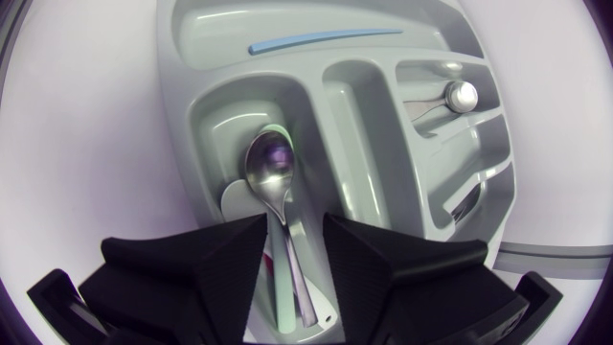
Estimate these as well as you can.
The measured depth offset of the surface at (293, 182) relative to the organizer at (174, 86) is 4.0 cm.
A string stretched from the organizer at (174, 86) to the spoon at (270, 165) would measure 6.1 cm.
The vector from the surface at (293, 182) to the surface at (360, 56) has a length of 8.3 cm.
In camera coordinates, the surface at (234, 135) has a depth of 12.1 cm.
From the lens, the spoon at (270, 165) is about 10.6 cm away.
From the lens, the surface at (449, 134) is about 16.8 cm away.
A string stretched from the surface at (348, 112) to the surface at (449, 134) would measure 11.5 cm.
